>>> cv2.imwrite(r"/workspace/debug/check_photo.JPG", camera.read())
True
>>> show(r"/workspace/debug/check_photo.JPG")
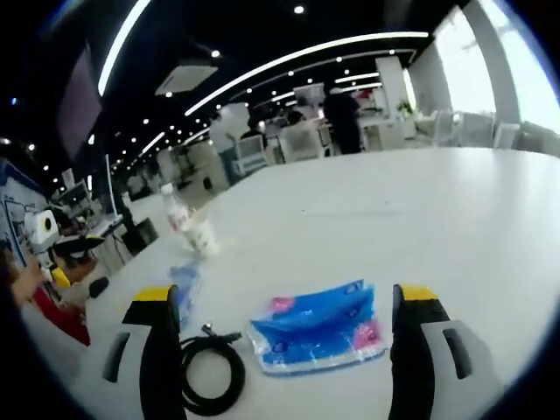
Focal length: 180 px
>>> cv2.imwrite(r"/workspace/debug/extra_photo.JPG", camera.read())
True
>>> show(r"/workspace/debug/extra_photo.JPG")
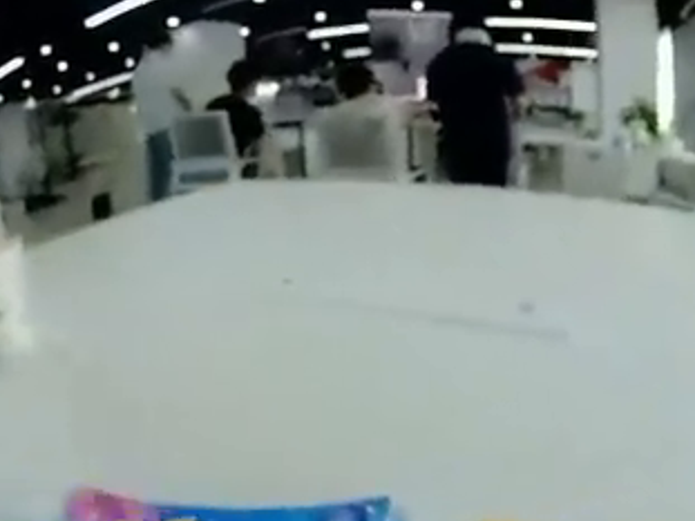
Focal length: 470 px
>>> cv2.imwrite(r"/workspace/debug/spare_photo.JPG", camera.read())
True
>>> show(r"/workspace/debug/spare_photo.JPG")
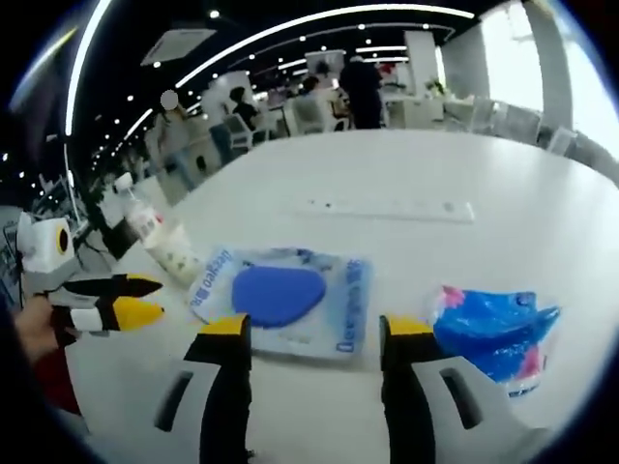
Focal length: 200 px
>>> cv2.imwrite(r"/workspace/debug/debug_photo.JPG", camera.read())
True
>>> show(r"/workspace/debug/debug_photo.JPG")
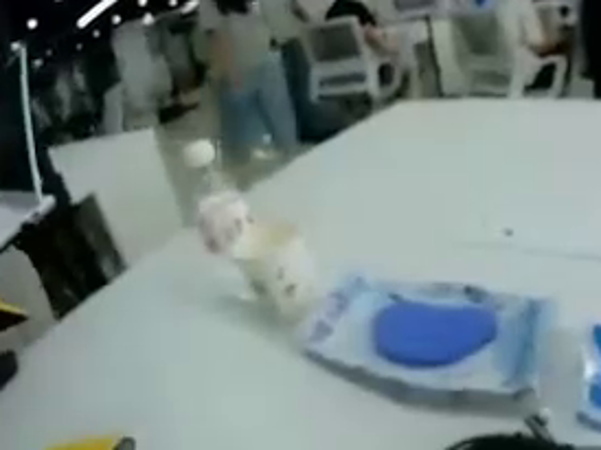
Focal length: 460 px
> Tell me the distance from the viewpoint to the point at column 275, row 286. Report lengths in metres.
0.44 meters
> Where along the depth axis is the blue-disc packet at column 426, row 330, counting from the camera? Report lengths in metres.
0.36 meters
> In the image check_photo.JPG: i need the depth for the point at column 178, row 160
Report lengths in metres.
4.64 meters
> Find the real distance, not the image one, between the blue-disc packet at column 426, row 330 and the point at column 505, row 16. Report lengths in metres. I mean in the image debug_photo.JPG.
2.30 meters
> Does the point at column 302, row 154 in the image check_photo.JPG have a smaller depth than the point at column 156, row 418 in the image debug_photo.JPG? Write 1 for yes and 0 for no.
0
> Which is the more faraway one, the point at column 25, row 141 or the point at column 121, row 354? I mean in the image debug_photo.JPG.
The point at column 25, row 141
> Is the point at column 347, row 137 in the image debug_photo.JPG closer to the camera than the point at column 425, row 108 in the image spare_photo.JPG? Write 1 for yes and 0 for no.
1
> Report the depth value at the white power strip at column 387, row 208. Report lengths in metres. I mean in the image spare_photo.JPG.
0.30 meters
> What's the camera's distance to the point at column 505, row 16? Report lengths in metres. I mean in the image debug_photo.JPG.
2.09 meters
